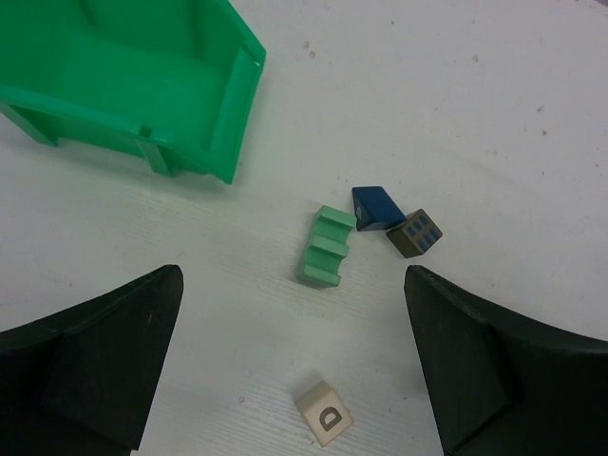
[INFO] camera depth of the surface at (61, 200): 11.2 inches.
[INFO] lens-to-surface at (404, 204) distance: 13.6 inches.
[INFO] straight-line distance the surface at (404, 204) to the surface at (575, 130): 9.2 inches.
[INFO] real distance the surface at (559, 35) to the surface at (61, 200): 21.5 inches.
[INFO] the surface at (575, 130) z distance from camera: 16.0 inches.
[INFO] direct distance the surface at (238, 154)–the surface at (213, 20): 4.0 inches.
[INFO] the surface at (213, 20) distance from viewpoint: 10.9 inches.
[INFO] camera depth of the surface at (253, 259): 12.1 inches.
